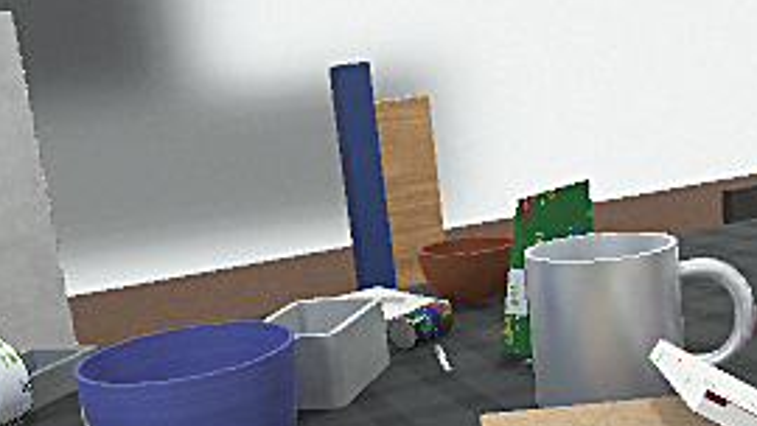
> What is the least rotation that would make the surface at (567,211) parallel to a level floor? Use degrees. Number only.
90
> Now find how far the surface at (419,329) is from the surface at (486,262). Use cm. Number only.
13.4
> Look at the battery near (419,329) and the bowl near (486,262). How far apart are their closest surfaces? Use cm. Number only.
7.4
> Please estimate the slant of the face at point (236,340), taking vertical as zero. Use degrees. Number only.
3
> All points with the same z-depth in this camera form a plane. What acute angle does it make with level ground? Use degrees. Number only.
83
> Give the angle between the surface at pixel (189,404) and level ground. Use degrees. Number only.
86
